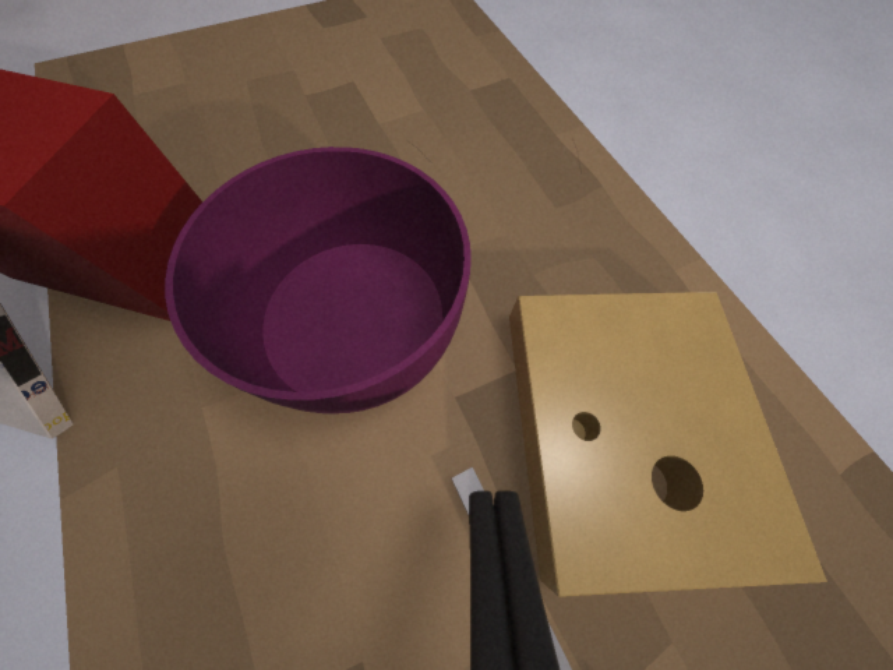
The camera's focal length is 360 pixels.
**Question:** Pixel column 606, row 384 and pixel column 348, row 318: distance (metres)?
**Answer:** 0.122

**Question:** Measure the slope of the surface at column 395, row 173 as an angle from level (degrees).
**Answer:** 89

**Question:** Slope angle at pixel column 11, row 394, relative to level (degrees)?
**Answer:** 56

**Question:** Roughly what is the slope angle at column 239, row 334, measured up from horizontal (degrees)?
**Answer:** 79

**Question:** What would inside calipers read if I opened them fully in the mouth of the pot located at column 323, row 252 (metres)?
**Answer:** 0.103

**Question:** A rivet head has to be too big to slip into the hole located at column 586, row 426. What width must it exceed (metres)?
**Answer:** 0.011

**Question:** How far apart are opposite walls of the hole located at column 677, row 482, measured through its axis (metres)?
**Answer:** 0.019

